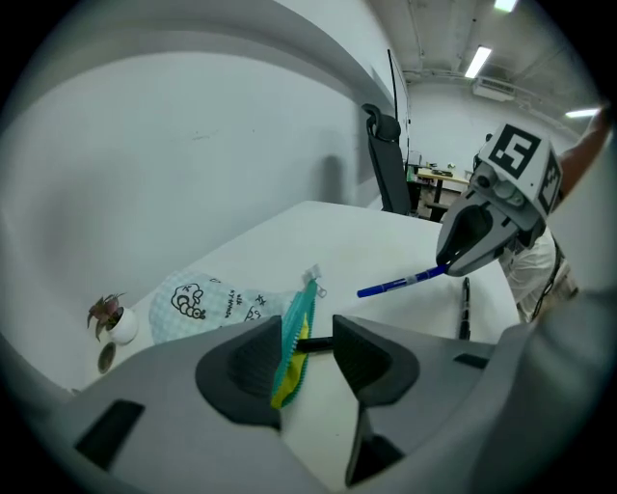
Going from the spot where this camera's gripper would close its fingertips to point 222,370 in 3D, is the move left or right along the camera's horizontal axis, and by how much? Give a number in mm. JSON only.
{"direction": "left", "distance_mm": 40}

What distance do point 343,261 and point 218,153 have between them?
1.466ft

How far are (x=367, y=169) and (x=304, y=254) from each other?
1.342 m

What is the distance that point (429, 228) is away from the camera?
302 millimetres

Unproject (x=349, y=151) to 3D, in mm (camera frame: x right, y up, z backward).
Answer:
(294, 659, -903)

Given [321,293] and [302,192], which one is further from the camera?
[302,192]

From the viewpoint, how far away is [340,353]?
3.26 inches

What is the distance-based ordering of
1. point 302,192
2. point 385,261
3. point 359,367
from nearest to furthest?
point 359,367 → point 385,261 → point 302,192

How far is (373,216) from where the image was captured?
38.7 cm

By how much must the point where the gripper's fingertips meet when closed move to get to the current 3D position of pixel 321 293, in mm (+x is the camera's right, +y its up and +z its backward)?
(11, -15, -87)

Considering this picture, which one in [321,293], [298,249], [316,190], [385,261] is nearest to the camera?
[321,293]

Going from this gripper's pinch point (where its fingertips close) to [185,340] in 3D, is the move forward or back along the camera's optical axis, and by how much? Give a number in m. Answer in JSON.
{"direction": "back", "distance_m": 0.059}

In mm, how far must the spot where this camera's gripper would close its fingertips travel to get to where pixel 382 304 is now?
107

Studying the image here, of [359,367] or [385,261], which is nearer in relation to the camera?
[359,367]

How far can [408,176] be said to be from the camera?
1908mm

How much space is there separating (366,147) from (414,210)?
143.2 centimetres

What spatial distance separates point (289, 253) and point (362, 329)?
0.760 feet

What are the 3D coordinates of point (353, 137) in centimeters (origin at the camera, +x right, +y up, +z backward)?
(33.4, 79.1, -89.8)

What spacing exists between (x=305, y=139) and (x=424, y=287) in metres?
0.702

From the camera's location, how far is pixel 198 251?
37.2cm

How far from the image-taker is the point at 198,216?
0.352 metres

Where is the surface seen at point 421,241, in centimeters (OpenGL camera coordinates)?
(24.2, 0.7, -26.3)

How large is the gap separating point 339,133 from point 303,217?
72.2cm

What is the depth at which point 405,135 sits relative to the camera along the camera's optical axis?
1284 millimetres

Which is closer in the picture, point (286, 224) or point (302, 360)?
point (302, 360)

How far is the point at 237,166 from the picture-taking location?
1.316ft

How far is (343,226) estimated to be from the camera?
0.360 meters
